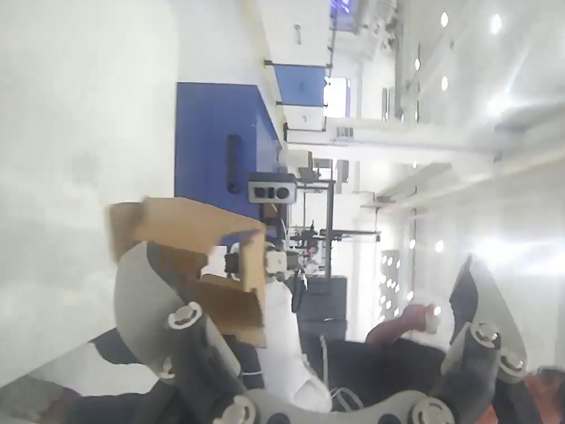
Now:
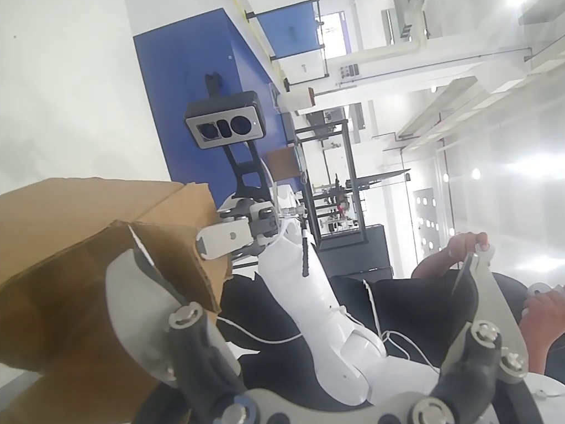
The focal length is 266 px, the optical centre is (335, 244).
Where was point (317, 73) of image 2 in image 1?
[315, 126]
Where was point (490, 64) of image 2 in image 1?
[465, 157]
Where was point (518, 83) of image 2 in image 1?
[487, 177]
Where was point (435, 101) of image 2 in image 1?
[414, 175]
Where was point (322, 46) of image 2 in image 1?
[325, 105]
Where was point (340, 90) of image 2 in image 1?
[332, 145]
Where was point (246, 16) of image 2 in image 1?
[264, 62]
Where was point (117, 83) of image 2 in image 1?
[155, 128]
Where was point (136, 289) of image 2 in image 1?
moved
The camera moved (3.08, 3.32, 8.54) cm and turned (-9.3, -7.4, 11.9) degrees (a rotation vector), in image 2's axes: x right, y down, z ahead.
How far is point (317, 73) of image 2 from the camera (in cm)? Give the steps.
Match in image 1: (315, 126)
Lens distortion: small
Corrected for the turn = (315, 126) rotated by (9.3, 7.4, -11.9) degrees = (318, 75)
Shift in y = 75 − 73 = 2 px, too small to triangulate
Depth ≈ 572.8 cm
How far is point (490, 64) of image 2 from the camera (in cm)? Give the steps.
Match in image 1: (465, 157)
Lens distortion: too large to triangulate
Depth ≈ 498.6 cm
